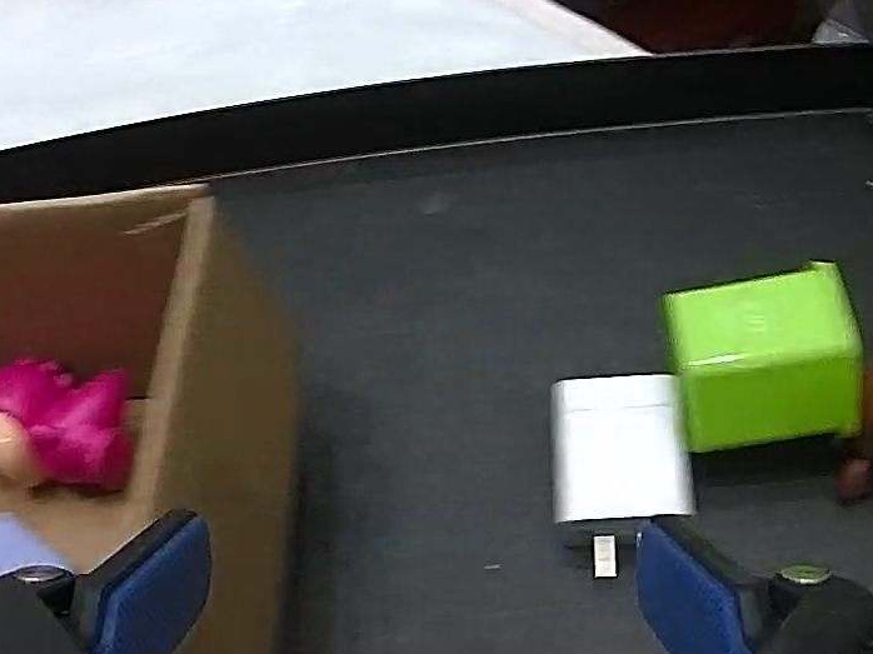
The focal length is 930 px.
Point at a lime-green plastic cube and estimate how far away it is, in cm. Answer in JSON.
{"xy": [764, 355], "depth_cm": 24.2}
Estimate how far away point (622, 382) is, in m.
0.275
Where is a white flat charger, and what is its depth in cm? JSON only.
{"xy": [620, 462], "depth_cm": 26.0}
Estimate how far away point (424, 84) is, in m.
0.354
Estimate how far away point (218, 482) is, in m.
0.222
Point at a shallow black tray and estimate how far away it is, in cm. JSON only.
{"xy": [645, 155], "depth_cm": 35.4}
